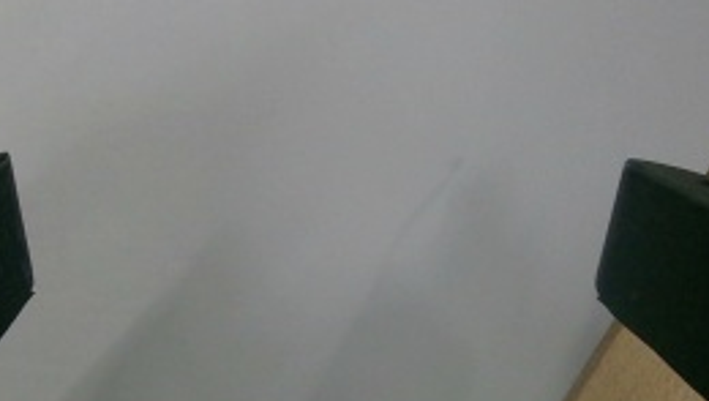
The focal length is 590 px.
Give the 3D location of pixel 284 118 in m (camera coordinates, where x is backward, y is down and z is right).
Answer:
(-0.149, -0.021, -0.018)

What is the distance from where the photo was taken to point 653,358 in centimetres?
12.9

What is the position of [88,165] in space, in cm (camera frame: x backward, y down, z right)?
(-13.8, -0.9, -6.6)

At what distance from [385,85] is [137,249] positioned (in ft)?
0.245

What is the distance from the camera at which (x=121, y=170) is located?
0.455 ft

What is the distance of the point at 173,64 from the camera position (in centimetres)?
15.4

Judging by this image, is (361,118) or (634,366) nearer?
(634,366)

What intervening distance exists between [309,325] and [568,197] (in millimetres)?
67

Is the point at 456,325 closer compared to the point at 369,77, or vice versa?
the point at 456,325

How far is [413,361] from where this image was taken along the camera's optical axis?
0.407 ft

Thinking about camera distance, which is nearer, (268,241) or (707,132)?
(268,241)

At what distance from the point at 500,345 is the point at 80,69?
12.5 cm

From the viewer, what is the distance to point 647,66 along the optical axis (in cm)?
16.4

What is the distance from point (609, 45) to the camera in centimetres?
16.7

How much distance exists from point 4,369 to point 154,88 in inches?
3.01

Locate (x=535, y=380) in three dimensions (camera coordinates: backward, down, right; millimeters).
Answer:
(-124, 36, 35)

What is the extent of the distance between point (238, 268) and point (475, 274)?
0.170ft

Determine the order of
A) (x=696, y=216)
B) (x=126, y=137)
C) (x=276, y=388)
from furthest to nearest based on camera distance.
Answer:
1. (x=126, y=137)
2. (x=276, y=388)
3. (x=696, y=216)

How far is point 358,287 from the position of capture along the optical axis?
13.0 centimetres

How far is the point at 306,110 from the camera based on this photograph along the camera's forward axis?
0.150 metres

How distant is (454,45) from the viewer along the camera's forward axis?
16.3 cm

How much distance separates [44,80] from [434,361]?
4.77 inches

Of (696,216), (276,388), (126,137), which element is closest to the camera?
(696,216)
